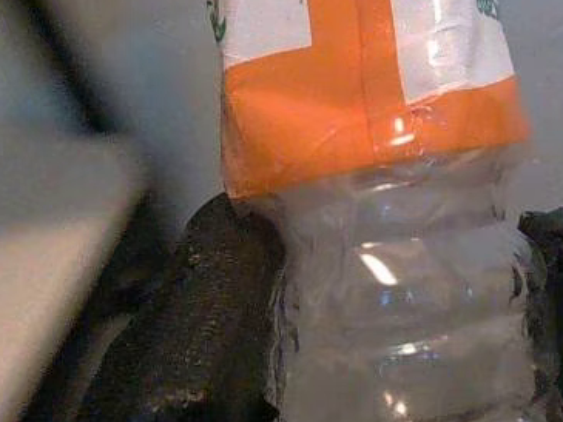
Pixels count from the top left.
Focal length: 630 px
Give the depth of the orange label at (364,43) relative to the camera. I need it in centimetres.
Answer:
Approx. 7.3 centimetres.
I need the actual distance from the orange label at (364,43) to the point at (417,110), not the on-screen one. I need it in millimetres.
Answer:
Approx. 10 millimetres.
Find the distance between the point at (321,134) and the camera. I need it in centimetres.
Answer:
Approx. 7.3 centimetres.
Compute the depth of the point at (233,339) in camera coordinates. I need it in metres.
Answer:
Approx. 0.066 metres.
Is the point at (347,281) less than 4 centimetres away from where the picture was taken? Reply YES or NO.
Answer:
NO.
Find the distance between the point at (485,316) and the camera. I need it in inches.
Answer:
Approx. 3.0 inches.
